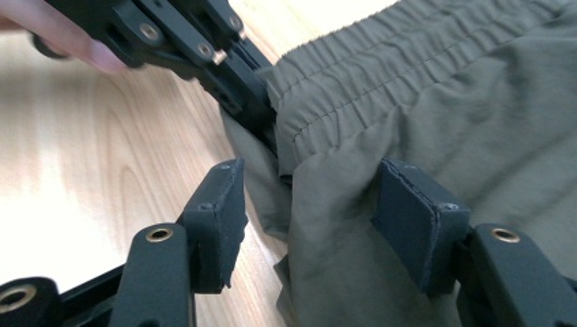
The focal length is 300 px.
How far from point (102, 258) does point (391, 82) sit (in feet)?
0.569

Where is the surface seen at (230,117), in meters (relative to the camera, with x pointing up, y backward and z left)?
(0.024, -0.158, 0.031)

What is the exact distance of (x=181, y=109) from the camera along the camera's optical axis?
7.98 inches

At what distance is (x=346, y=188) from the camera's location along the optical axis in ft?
0.394

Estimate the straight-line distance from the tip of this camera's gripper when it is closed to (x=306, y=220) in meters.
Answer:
0.018

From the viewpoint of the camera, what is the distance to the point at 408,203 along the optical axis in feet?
0.268

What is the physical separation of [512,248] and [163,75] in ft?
0.743

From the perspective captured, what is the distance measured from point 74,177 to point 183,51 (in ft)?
0.374

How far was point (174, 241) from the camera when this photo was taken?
0.065m

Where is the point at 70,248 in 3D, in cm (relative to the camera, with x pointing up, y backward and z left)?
(-4.5, -15.5, 11.5)

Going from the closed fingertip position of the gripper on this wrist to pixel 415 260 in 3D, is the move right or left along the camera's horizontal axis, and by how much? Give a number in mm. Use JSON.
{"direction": "right", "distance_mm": 25}

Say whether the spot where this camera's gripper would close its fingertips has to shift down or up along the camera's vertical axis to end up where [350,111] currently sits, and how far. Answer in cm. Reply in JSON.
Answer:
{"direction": "up", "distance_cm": 3.1}

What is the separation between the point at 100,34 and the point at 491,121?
18.7 cm

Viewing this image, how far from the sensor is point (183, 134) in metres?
0.192

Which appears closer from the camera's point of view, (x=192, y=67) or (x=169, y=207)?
(x=192, y=67)

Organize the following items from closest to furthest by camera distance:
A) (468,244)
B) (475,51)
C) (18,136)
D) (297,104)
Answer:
(468,244) < (297,104) < (475,51) < (18,136)

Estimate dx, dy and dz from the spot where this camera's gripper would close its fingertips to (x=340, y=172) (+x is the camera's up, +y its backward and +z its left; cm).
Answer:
(0.3, -1.0, -1.3)

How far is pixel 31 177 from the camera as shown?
178 mm

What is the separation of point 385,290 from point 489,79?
0.129 metres

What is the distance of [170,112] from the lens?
202mm

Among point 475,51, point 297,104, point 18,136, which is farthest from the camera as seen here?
point 18,136

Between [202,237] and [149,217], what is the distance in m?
0.108

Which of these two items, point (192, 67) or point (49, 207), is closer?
point (192, 67)

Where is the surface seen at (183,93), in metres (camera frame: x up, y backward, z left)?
(0.050, -0.210, 0.075)

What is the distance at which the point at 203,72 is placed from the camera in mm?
136

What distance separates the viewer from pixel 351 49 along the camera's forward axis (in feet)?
0.512
